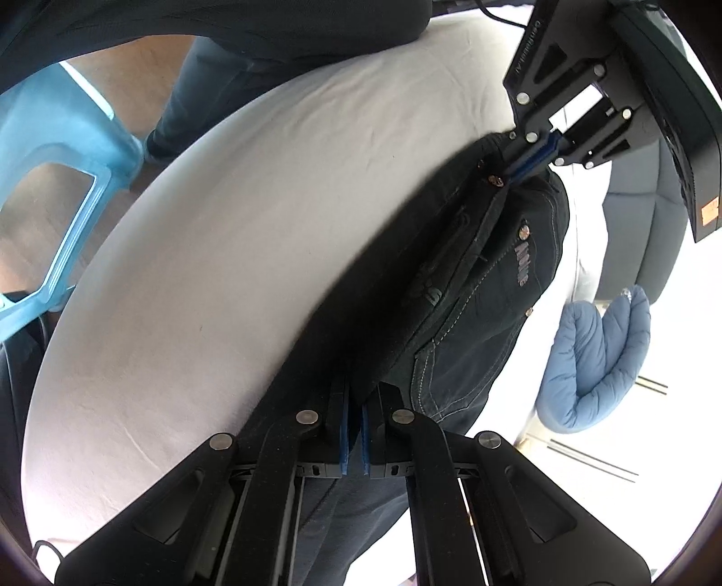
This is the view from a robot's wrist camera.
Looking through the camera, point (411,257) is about 12.5 cm away.
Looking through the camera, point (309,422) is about 7.0 cm away.
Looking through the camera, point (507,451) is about 5.4 cm away.
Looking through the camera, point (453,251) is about 12.0 cm away.
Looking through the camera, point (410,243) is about 12.5 cm away.
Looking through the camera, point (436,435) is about 6.3 cm away.
